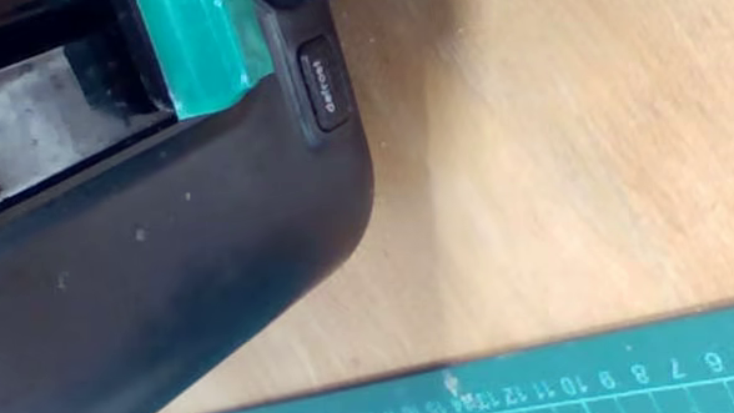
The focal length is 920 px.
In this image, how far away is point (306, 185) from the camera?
0.900 ft

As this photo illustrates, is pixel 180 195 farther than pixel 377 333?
No

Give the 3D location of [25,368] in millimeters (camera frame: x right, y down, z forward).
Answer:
(-75, 36, 203)

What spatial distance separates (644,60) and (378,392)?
0.187m

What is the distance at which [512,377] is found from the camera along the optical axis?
0.345 meters

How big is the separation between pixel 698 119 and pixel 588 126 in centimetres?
3.3

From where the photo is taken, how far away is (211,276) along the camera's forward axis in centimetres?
24.5

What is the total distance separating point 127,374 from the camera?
22.6cm

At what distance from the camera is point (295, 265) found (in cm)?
27.3

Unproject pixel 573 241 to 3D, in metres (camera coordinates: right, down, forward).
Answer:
(0.068, 0.012, 0.307)

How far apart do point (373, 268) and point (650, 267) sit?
0.113 meters

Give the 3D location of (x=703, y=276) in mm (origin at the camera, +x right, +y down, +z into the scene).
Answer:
(103, 21, 285)

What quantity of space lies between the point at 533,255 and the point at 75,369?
165 millimetres

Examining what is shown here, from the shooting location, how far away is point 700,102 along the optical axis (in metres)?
0.264

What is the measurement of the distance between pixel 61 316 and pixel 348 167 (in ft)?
0.360

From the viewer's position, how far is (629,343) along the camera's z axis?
309 millimetres

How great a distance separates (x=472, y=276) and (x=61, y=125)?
172 mm

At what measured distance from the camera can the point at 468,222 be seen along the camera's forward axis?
0.330m

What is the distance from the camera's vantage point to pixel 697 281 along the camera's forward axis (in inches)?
11.29
